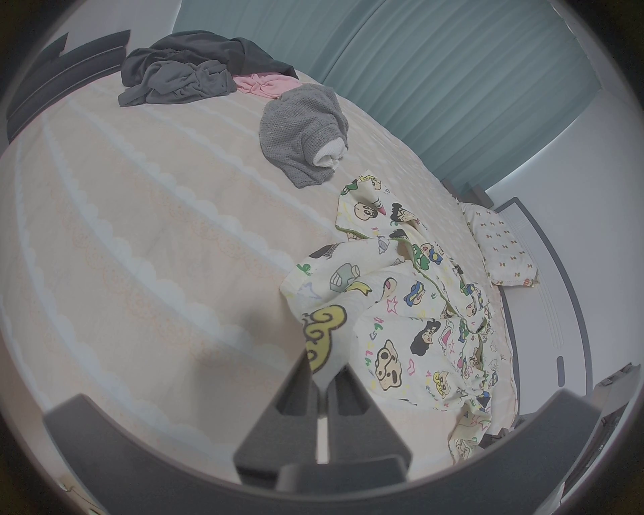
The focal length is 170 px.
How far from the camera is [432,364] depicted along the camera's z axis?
178mm

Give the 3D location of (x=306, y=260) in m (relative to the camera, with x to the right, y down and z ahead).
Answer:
(-0.013, 0.003, 0.165)

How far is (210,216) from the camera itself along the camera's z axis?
140 mm

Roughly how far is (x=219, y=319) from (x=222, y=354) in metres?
0.025

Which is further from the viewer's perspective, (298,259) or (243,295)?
(298,259)

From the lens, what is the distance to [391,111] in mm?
1008

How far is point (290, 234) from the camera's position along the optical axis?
17.8 centimetres

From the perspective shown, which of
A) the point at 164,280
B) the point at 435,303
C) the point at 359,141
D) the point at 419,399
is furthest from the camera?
the point at 359,141

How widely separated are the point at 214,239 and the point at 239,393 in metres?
0.120

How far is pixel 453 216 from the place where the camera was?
709 millimetres

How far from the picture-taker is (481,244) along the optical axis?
0.789m

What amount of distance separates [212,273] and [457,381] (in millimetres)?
355

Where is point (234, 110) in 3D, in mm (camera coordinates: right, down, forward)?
(-157, -266, 236)

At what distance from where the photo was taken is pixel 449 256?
402 mm

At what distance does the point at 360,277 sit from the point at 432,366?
159 mm

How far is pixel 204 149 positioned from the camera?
0.167 m

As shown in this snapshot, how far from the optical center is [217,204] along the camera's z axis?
0.148 m

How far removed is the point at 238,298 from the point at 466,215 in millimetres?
1380

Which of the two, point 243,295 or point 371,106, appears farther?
point 371,106

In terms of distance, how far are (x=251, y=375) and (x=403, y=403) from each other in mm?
151

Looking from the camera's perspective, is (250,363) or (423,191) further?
(423,191)

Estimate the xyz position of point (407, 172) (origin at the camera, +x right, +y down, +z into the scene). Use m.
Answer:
(0.330, -0.327, 0.586)

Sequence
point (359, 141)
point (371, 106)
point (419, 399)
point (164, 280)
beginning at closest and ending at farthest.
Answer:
point (164, 280)
point (419, 399)
point (359, 141)
point (371, 106)
